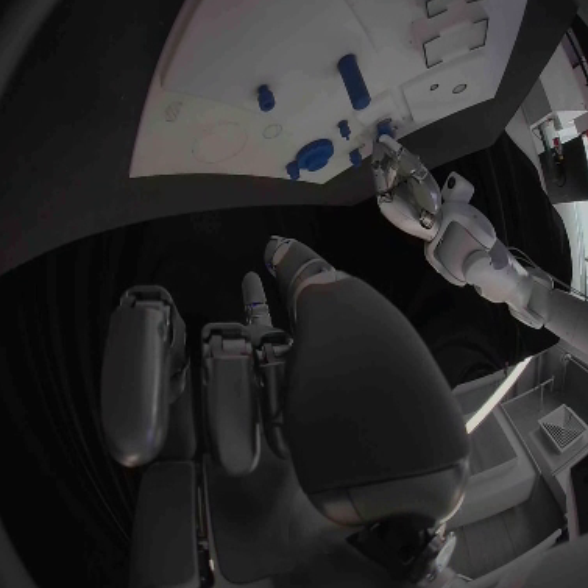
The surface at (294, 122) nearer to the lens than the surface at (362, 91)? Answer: No.
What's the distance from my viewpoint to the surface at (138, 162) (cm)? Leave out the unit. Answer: 16.3
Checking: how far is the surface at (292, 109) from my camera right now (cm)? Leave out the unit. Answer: 18.0
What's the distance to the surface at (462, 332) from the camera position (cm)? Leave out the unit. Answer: 93.9
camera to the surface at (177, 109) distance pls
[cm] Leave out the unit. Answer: 13.5
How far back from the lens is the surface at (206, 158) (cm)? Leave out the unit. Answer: 21.6
